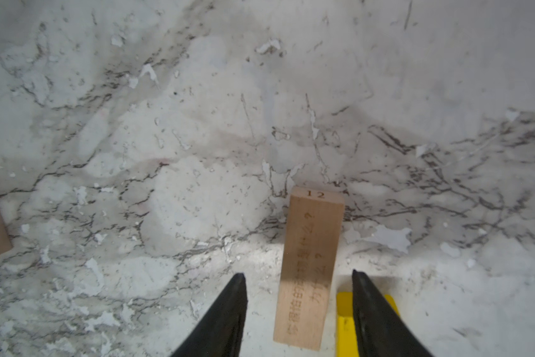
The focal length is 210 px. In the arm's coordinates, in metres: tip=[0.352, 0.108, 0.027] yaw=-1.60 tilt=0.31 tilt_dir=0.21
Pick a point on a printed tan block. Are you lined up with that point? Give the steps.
Printed tan block: at (309, 266)
Where the gripper would land: (296, 277)
Offset right in the picture ≈ 0.006 m
Offset up in the picture ≈ 0.005 m
Picture right, in the arm's axes = (cos(yaw), sin(yaw)) = (cos(-1.60), sin(-1.60)) = (-0.029, -1.000)
Picture up, in the arm's axes = (-sin(yaw), cos(yaw)) = (1.000, -0.029)
Move = offset right * picture right + offset up * picture up = 0.006 * (-0.029, -1.000) + 0.005 * (1.000, -0.029) = (0.005, -0.006) m
New position = tip + move = (0.352, 0.108) + (0.005, -0.006) = (0.357, 0.102) m
Distance to move = sqrt(0.005^2 + (-0.006)^2) = 0.008 m
Lined up (within 0.02 m)? 0.008 < 0.02, so yes
